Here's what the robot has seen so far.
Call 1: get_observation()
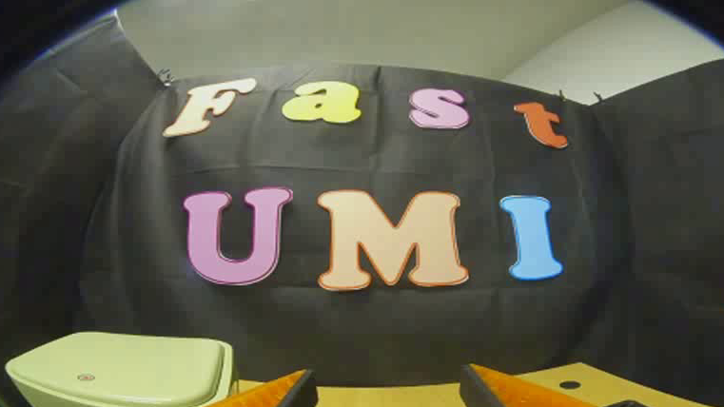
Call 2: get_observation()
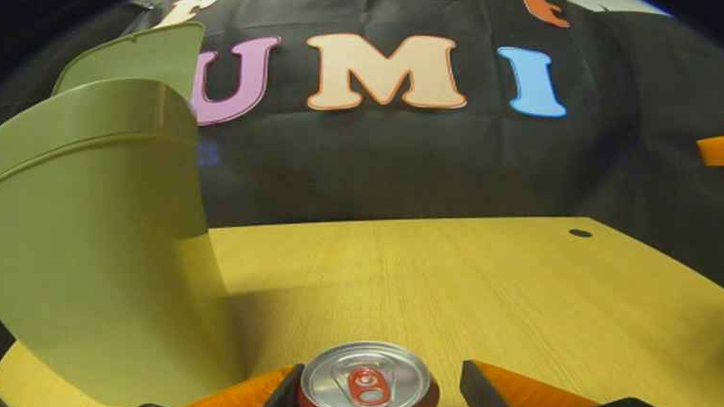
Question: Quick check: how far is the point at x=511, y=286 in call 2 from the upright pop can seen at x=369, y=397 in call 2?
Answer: Roughly 31 centimetres in a straight line.

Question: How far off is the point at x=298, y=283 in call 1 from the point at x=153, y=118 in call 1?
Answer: Close to 83 centimetres.

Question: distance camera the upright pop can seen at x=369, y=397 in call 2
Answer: Roughly 10 centimetres.

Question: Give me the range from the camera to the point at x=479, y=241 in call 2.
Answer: 52 centimetres.

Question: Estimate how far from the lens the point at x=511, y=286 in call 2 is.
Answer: 35 centimetres, roughly.

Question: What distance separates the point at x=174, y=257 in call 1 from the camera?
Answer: Looks like 69 centimetres.

